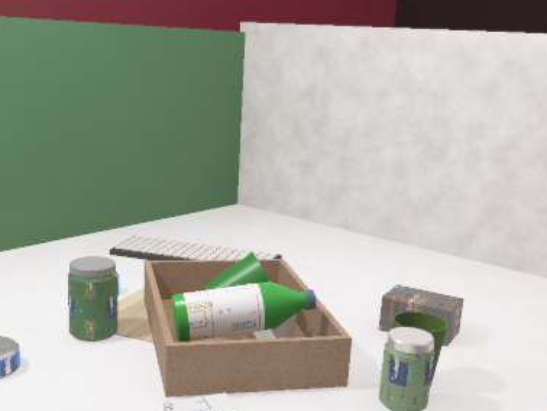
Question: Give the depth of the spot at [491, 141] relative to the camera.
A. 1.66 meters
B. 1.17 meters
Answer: A

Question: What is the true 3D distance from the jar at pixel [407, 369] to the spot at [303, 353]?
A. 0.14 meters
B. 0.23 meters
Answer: A

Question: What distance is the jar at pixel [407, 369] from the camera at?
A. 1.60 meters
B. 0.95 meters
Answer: B

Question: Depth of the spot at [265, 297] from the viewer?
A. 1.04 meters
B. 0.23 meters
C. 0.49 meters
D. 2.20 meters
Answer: A

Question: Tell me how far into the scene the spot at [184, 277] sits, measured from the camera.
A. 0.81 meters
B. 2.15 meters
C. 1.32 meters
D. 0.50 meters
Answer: C

